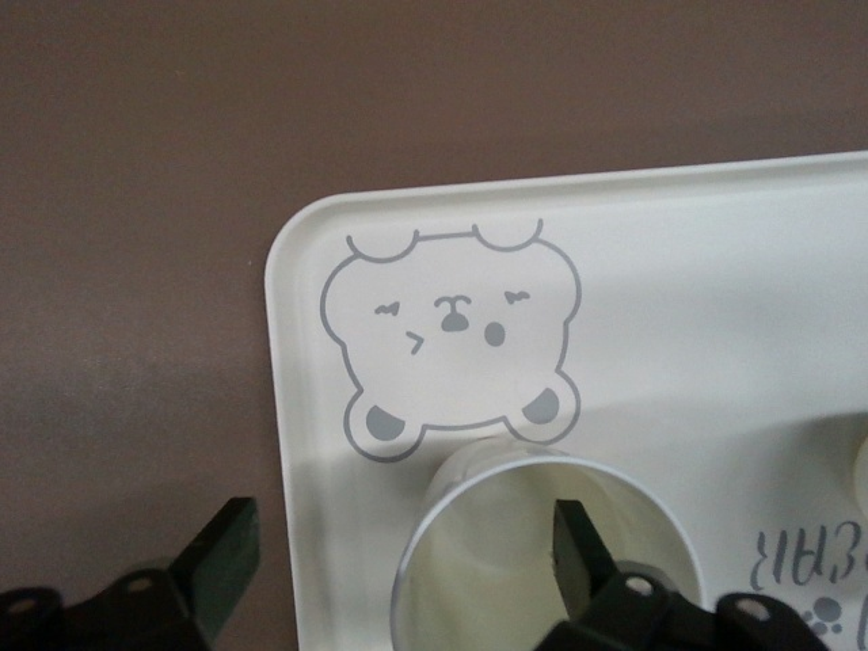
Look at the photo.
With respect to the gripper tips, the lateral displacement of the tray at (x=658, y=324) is 0.099 m right.
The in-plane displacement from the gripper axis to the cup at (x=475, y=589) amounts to 0.025 m right and 0.041 m down.
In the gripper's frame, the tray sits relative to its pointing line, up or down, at 0.060 m up.
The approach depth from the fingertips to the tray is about 0.053 m.
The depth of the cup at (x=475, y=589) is 0.203 m.
